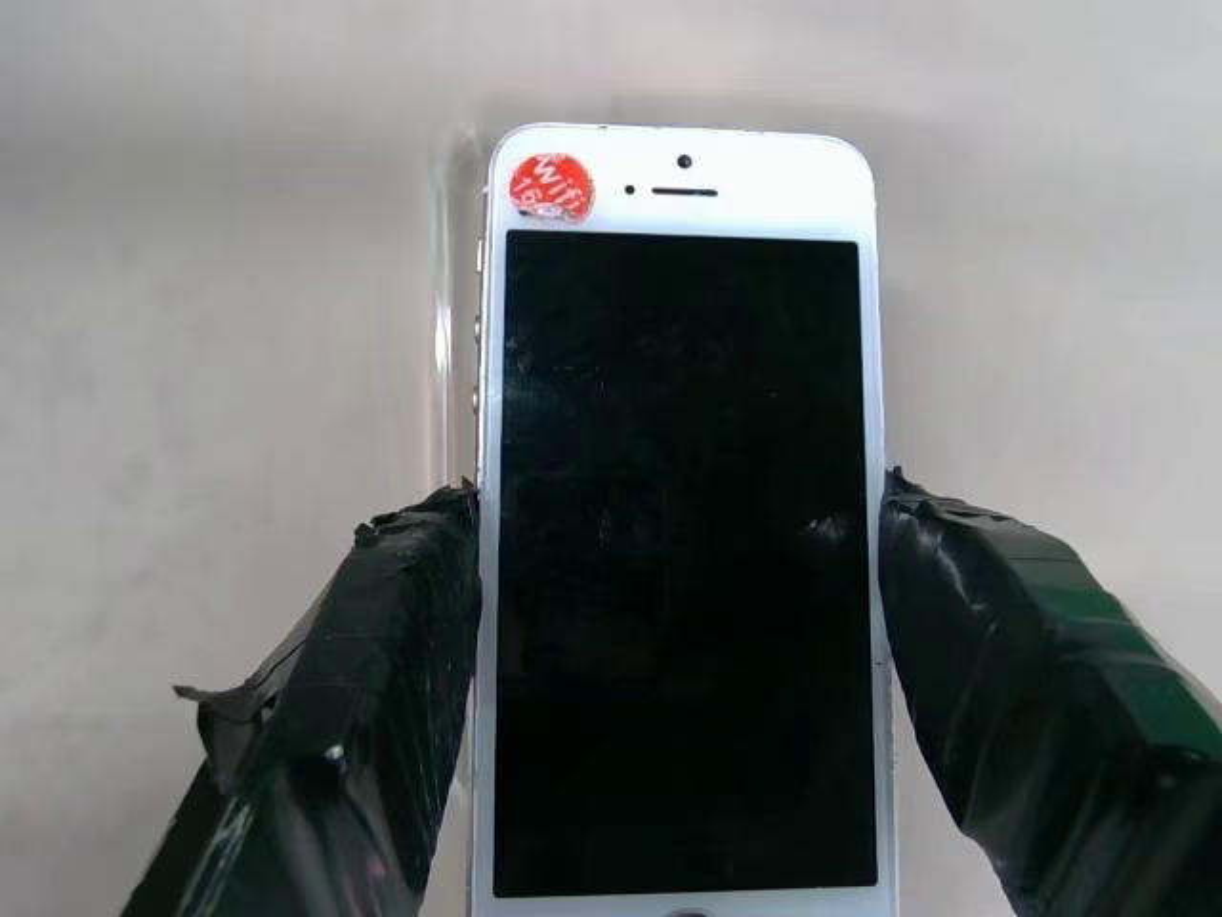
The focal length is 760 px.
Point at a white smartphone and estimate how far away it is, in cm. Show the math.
Position in the image: (678, 537)
Opposite edges: (482, 520), (879, 520)
Apparent size = 879 - 482 = 397 px
Physical size ≈ 5.2 cm
Distance from the camera = focal length * physical size / apparent size = 760 * 5.2 / 397 = 10.0 cm
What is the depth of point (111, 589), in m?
0.112
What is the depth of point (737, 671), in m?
0.096
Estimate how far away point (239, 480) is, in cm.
11.5
